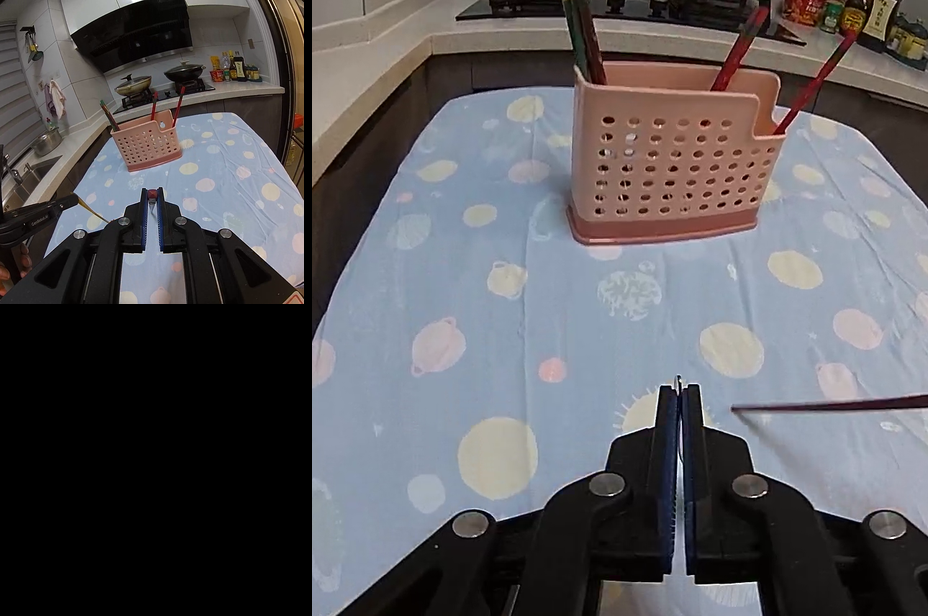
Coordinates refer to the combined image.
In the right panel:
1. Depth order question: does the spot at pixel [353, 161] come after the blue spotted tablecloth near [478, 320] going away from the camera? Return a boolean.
True
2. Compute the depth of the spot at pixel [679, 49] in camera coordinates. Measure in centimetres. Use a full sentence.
Relative to the camera, the spot at pixel [679, 49] sits at a depth of 72.2 centimetres.
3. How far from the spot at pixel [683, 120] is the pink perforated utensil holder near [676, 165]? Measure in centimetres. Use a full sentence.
In the real scene, the pink perforated utensil holder near [676, 165] and the spot at pixel [683, 120] are separated by 4.1 centimetres, point to point.
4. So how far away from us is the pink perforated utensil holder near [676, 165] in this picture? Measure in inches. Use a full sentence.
The camera sees the pink perforated utensil holder near [676, 165] at a depth of 13.5 inches.
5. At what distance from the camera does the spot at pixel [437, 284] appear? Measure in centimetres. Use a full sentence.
Measured from the camera, the spot at pixel [437, 284] is 34.3 centimetres away.
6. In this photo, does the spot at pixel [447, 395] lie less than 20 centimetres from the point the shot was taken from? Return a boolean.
False
